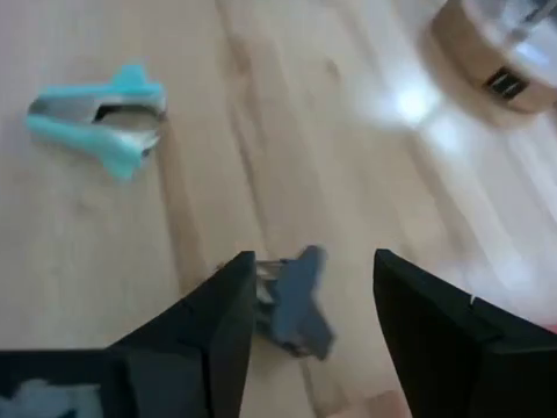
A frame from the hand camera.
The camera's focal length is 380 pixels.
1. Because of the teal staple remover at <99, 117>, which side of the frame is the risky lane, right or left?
left
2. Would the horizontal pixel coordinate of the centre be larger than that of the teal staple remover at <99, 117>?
yes
